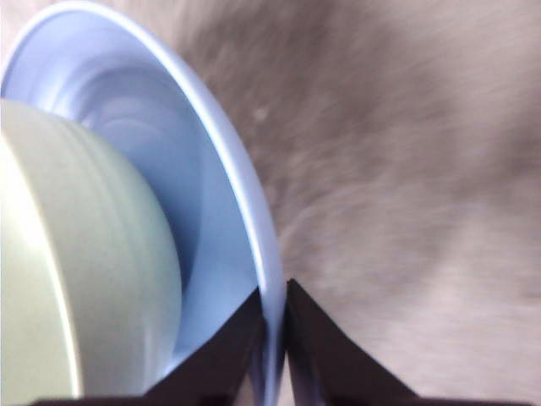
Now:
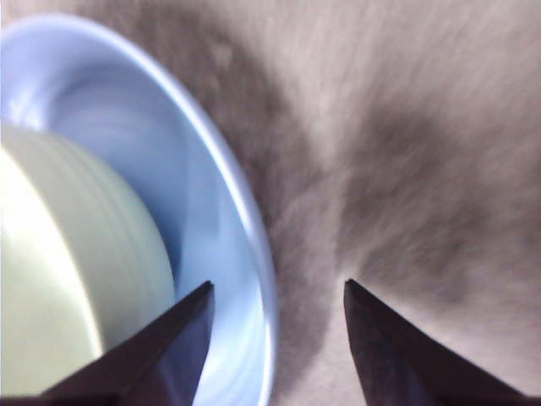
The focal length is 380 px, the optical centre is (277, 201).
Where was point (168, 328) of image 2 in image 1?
on the gripper
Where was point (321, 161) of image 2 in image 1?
[320, 186]
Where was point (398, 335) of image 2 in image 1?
on the gripper
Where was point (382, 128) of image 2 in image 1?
[359, 167]
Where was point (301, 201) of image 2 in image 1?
[305, 214]
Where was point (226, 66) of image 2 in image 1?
[261, 121]
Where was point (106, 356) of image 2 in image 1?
on the gripper
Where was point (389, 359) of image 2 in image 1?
on the gripper
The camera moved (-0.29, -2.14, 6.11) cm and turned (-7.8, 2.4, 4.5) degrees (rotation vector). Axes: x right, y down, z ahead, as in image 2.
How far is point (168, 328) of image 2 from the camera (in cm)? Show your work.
Same point in image 1: it moves with the camera, so can't triangulate
Estimated depth ≈ 9.1 cm
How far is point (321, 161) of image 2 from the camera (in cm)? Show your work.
Same point in image 1: (320, 186)
Lens distortion: small
Without the rotation = (320, 186) rotated by (7.8, -2.4, -4.5) degrees = (301, 131)
Shift in y = 131 − 161 = -30 px
Pixels from centre = 131 − 201 = -70 px
Depth = (focal length × move down − pixels from centre × move ahead) ÷ shift = (380 × (-2.14) − (-70) × 6.11) ÷ (-30) = (-813.2 − (-427.7)) ÷ (-30) = -385.5 ÷ (-30) = 12.8 cm
